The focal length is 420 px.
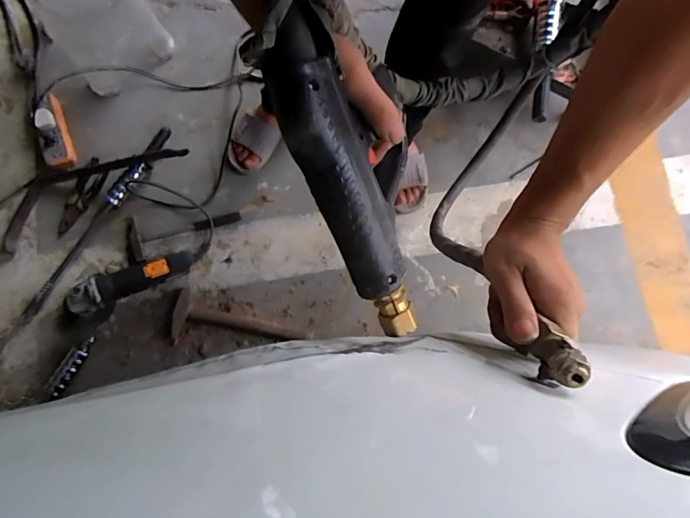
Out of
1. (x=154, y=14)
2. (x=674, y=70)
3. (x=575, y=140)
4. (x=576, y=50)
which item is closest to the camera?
(x=674, y=70)

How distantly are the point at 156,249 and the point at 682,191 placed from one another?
1277 mm

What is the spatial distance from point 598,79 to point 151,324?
3.043ft

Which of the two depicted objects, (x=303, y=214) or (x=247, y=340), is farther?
(x=303, y=214)

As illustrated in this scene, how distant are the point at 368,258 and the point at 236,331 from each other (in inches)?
29.04

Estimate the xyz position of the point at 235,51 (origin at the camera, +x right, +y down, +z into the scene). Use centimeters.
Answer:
(-30.6, -57.2, 113.0)

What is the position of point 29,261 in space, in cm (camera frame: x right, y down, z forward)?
(-73.4, 0.5, 93.8)

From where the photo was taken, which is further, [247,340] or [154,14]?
[154,14]

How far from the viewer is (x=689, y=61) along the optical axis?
0.291 meters

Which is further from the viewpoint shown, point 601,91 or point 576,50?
point 576,50

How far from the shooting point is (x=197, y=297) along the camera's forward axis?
941 mm

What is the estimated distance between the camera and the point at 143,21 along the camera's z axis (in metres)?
1.033

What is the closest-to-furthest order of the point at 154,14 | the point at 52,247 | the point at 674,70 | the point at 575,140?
the point at 674,70 < the point at 575,140 < the point at 52,247 < the point at 154,14

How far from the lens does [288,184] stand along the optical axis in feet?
3.554

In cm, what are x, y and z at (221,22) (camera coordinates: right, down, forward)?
(-34.5, -65.7, 113.1)

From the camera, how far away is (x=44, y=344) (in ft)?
2.878

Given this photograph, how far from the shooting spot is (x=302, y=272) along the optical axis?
1004 millimetres

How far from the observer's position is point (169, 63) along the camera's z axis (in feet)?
3.604

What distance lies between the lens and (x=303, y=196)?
1.088 m

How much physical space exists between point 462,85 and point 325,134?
25.78 inches

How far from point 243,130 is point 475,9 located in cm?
60.3

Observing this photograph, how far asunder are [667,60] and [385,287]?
0.246 m

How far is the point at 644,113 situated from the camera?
31.5 centimetres
